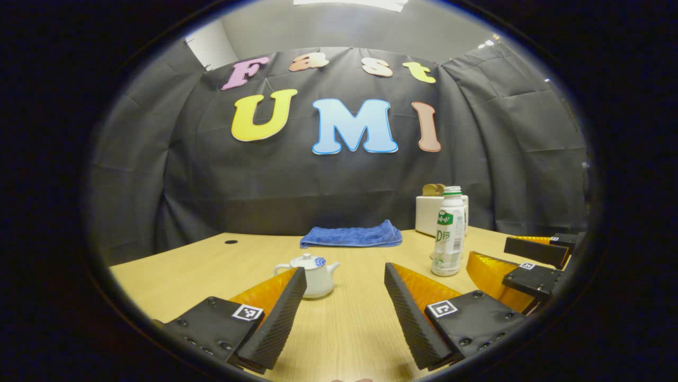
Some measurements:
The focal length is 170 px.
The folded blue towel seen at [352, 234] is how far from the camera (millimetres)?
597 mm.
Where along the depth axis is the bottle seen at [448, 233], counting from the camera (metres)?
0.277 m.
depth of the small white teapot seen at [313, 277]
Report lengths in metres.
0.249 m.
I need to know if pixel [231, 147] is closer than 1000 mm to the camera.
Yes.
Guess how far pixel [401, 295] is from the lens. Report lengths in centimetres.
8.9 cm.
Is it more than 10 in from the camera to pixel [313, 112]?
Yes.
